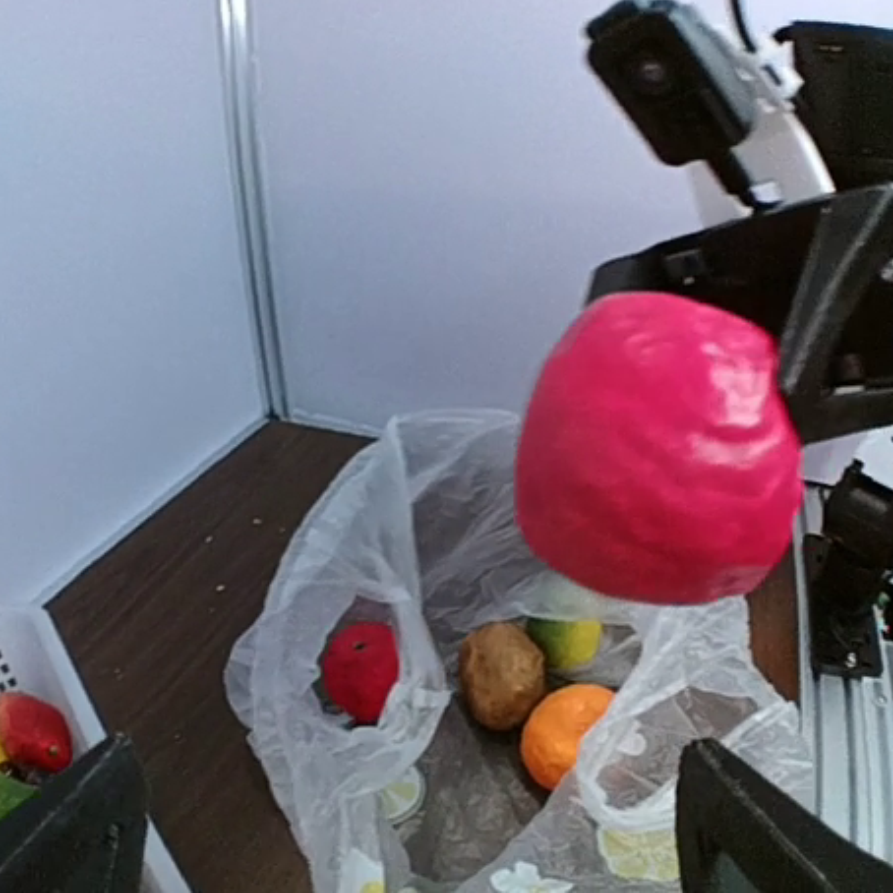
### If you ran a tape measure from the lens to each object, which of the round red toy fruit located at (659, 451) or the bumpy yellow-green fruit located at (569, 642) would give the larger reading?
the bumpy yellow-green fruit

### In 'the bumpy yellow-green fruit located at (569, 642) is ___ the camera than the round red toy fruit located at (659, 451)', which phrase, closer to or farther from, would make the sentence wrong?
closer to

